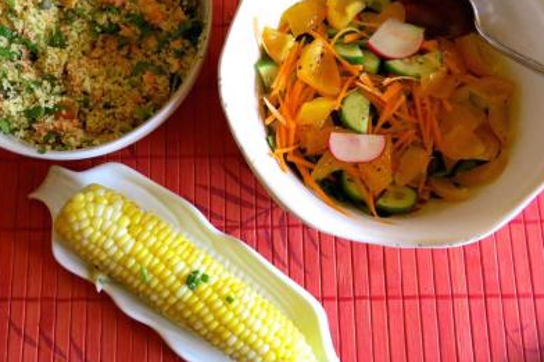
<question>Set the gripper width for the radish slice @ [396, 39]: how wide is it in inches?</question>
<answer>1.3 inches</answer>
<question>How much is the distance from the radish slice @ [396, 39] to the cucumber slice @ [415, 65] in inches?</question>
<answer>0.8 inches</answer>
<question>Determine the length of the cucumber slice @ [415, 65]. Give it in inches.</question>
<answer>1.3 inches</answer>
